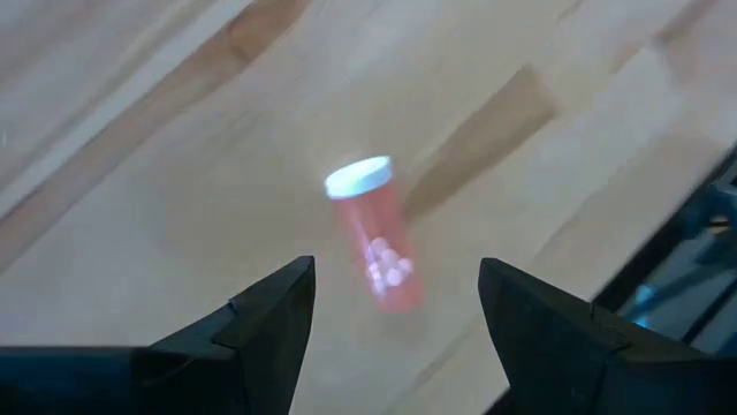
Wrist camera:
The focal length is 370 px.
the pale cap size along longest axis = 3.2 centimeters.
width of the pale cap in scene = 1.5 centimeters.
